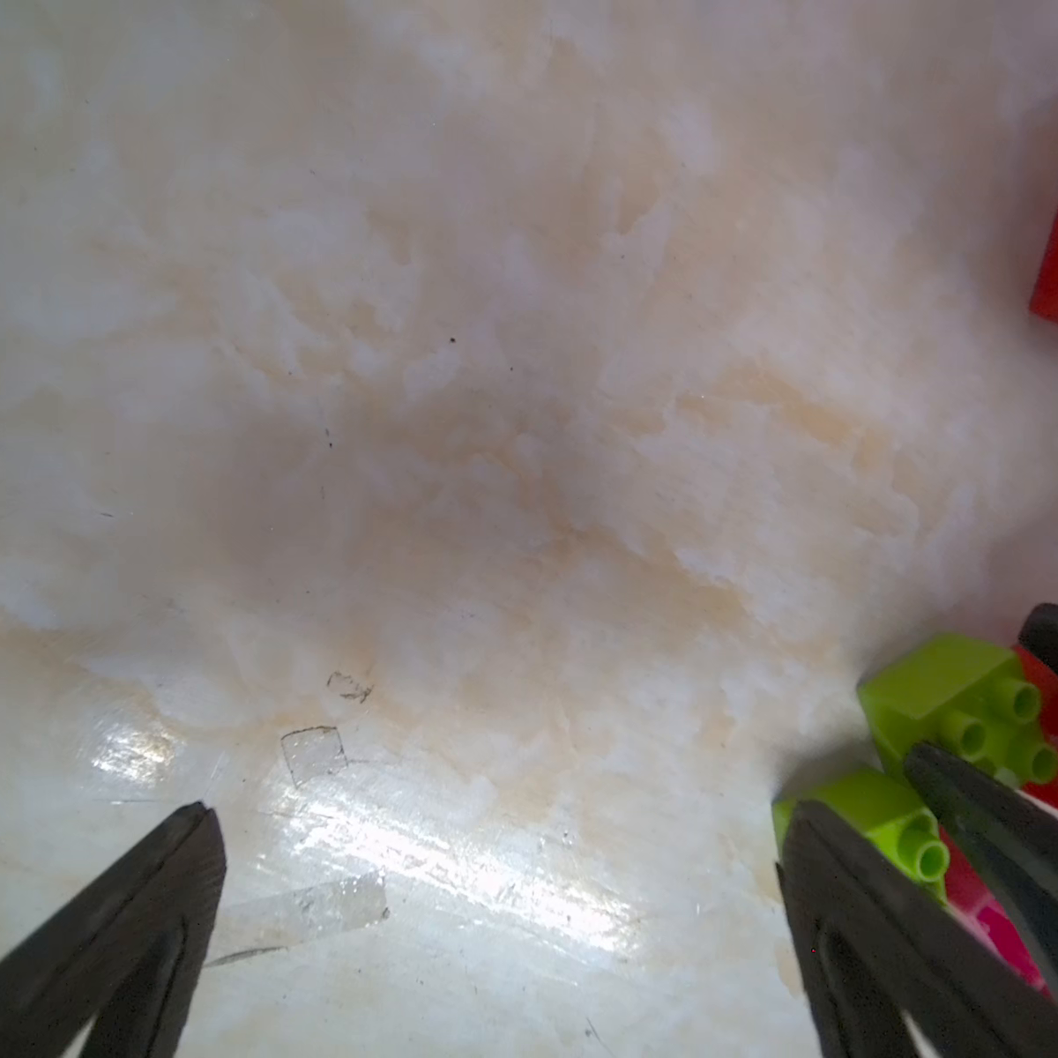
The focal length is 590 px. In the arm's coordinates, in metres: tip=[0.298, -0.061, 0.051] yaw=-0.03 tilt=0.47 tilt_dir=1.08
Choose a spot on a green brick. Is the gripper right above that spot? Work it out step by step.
Green brick: at (953, 696)
Going straight down, the gripper lands at: (453, 733)
Offset right in the picture ≈ 0.117 m
Offset up in the picture ≈ 0.006 m
Picture right, in the arm's axes = (cos(yaw), sin(yaw)) = (cos(-0.03), sin(-0.03)) = (1.000, -0.030)
Picture up, in the arm's axes = (-sin(yaw), cos(yaw)) = (0.030, 1.000)
Move = offset right × picture right + offset up × picture up = 0.117 × (1.000, -0.030) + 0.006 × (0.030, 1.000) = (0.117, 0.002) m
Target = tip + move = (0.298, -0.061) + (0.117, 0.002) = (0.415, -0.059) m
Distance to move = √(0.117² + 0.002²) = 0.117 m
Lined up (within 0.02 m)? 0.117 ≥ 0.02, so no
